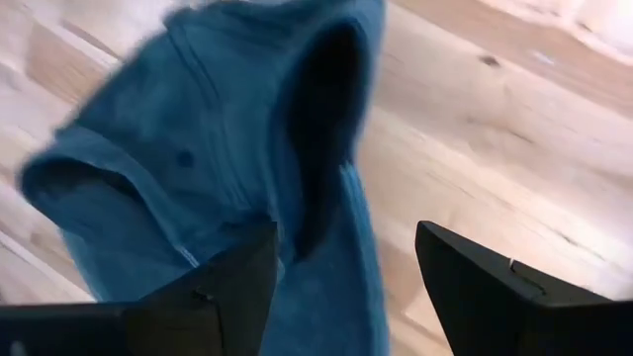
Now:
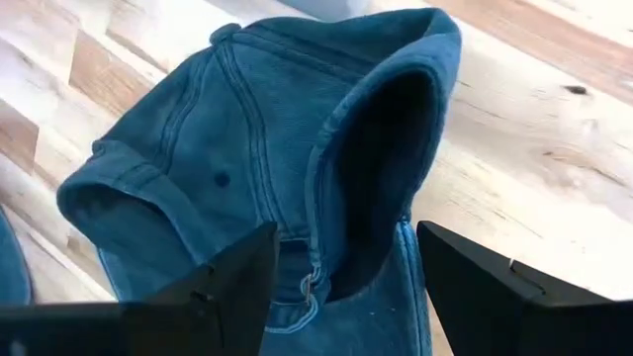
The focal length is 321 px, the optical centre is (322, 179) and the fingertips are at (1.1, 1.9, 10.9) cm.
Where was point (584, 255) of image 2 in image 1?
[510, 211]
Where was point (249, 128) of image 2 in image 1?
[207, 104]
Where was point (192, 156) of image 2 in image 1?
[155, 137]
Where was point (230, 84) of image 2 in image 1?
[186, 64]
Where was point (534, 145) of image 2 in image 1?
[457, 112]
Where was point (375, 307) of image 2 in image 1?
[334, 259]
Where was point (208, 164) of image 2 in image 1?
[171, 144]
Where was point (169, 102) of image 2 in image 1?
[130, 86]
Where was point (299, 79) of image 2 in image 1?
[247, 54]
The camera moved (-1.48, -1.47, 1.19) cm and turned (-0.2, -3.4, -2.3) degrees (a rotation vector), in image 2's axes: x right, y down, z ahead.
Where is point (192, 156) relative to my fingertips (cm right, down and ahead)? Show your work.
In image 1: (155, 137)
Lens distortion: small
With the camera's turn undone = (155, 137) rotated by (0.2, 3.4, 2.3) degrees = (180, 131)
Disparity in y = 131 - 156 = -25 px
Pixels from centre = 131 - 179 = -48 px
Depth = (focal length * move down - pixels from centre * move ahead) / disparity = (321 * (-1.47) - (-48) * 1.19) / (-25) = (-471.87 - (-57.12)) / (-25) = -414.75 / (-25) = 16.6 cm
Right of the camera = (x - centre x) * depth / focal length = (192 - 322) * 16.6 / 321 = -6.7 cm
Down from the camera = (y - centre y) * depth / focal length = (156 - 179) * 16.6 / 321 = -1.2 cm
From the fingertips = (right, down, depth) - fingertips = (-6.7, -1.2, 16.6) - (1.1, 1.9, 10.9) = (-7.8, -3.1, 5.7) cm
If I closed now, would that point be between the fingertips? no
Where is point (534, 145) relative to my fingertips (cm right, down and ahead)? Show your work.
In image 1: (457, 112)
Lens distortion: small
With the camera's turn undone = (457, 112) rotated by (0.2, 3.4, 2.3) degrees = (483, 115)
Disparity in x = 483 - 534 = -51 px
Pixels from centre = 483 - 322 = 161 px
Depth = (focal length * move right - pixels from centre * move ahead) / disparity = (321 * (-1.48) - 161 * 1.19) / (-51) = (-475.08 - 191.59) / (-51) = -666.67 / (-51) = 13.1 cm
Right of the camera = (x - centre x) * depth / focal length = (534 - 322) * 13.1 / 321 = 8.7 cm
Down from the camera = (y - centre y) * depth / focal length = (145 - 179) * 13.1 / 321 = -1.4 cm
From the fingertips = (right, down, depth) - fingertips = (8.7, -1.4, 13.1) - (1.1, 1.9, 10.9) = (7.6, -3.3, 2.2) cm
If I closed now, would that point be between the fingertips? no
